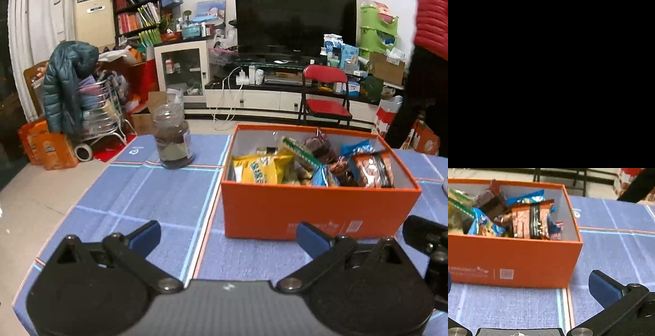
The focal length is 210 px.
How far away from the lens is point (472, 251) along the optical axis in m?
0.28

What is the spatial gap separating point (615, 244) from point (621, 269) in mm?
74

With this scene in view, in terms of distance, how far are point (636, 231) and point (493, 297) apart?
0.39 m

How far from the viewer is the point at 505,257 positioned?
29.0cm

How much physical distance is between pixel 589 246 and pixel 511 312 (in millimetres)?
223

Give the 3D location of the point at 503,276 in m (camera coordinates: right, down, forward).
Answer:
(-0.071, 0.038, 0.318)

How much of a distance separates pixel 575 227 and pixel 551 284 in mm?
99

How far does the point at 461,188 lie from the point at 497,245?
0.19m

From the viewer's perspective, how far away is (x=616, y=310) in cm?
7.6

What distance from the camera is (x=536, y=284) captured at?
1.116ft

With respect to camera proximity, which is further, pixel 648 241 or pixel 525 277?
pixel 648 241

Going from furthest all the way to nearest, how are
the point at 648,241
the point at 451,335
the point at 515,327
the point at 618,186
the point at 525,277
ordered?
the point at 618,186
the point at 648,241
the point at 525,277
the point at 515,327
the point at 451,335

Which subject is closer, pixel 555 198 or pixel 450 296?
pixel 450 296

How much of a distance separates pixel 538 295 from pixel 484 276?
9.1 cm

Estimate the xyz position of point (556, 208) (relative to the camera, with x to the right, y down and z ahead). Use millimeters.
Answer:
(11, -89, 430)

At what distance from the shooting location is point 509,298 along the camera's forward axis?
32.6 centimetres

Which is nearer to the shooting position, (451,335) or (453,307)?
(451,335)

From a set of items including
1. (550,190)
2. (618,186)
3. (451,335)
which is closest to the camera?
(451,335)

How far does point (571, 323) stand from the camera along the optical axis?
0.31 meters

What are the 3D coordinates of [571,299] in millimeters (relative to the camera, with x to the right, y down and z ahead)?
(34, 78, 346)

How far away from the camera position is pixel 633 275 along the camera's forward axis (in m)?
0.41

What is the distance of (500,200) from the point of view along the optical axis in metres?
0.38

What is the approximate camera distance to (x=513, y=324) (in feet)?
0.97
